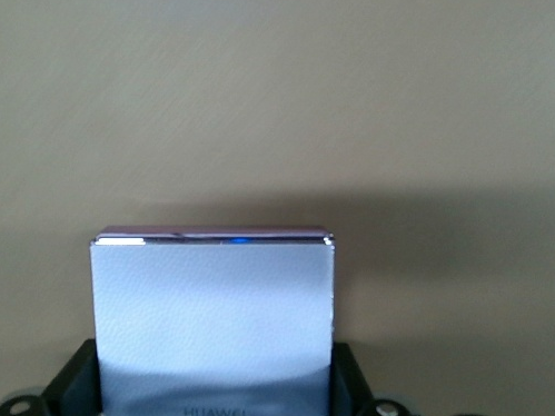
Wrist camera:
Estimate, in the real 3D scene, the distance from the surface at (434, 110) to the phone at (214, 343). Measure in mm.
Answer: About 105 millimeters apart.
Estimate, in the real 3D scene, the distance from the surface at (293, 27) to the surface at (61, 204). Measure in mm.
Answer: About 103 millimeters apart.
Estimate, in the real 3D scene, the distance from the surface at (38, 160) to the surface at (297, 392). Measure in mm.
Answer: About 120 millimeters apart.
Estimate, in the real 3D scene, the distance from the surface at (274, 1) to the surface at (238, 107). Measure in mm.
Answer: About 38 millimeters apart.
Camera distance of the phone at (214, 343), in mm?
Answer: Close to 132 millimeters.
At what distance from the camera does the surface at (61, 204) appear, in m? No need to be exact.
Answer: It's 0.15 meters away.
